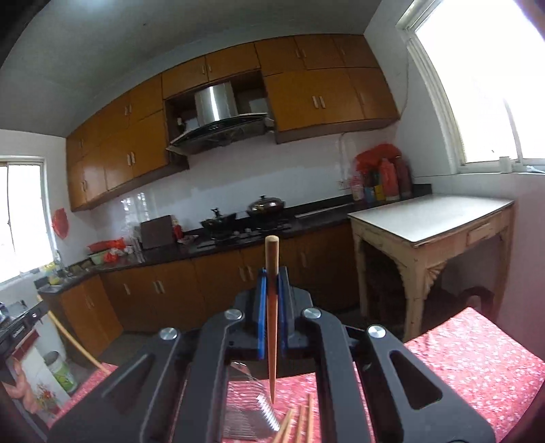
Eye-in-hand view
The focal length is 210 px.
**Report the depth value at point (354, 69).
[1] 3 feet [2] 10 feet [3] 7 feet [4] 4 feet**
[4] 4 feet

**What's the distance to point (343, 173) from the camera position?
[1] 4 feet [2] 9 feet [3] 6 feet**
[3] 6 feet

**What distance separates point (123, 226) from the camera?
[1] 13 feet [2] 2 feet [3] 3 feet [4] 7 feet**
[4] 7 feet

